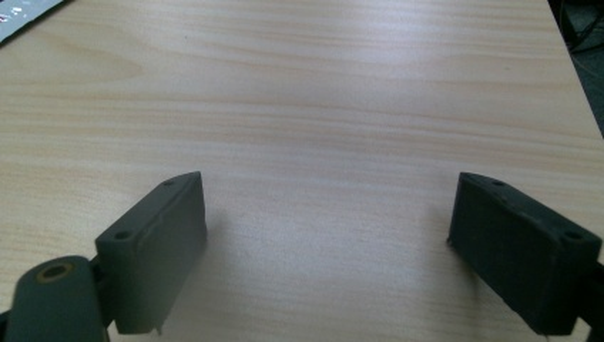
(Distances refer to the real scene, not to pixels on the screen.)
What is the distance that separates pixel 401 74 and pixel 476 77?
35mm

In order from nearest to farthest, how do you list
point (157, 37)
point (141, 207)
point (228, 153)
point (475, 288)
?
point (141, 207) < point (475, 288) < point (228, 153) < point (157, 37)

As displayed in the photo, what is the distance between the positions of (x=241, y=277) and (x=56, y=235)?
6.6cm

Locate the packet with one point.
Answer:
[24, 16]

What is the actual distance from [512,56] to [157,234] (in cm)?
16.8

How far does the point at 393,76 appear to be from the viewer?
0.459 ft

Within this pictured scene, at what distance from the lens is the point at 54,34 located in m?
0.15

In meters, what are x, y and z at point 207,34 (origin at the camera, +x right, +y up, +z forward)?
(-0.046, 0.066, 0.150)

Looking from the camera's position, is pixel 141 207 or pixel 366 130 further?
pixel 366 130

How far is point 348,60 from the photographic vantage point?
0.471 ft

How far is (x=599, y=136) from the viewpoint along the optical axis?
0.13 m

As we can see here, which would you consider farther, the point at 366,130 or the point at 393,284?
the point at 366,130

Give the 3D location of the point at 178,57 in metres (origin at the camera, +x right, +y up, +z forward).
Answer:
(-0.057, 0.053, 0.143)

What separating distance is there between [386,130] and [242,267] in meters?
0.08

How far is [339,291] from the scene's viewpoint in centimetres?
10.0

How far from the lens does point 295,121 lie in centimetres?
12.8

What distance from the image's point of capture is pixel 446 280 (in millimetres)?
102

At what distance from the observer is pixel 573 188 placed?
117 mm
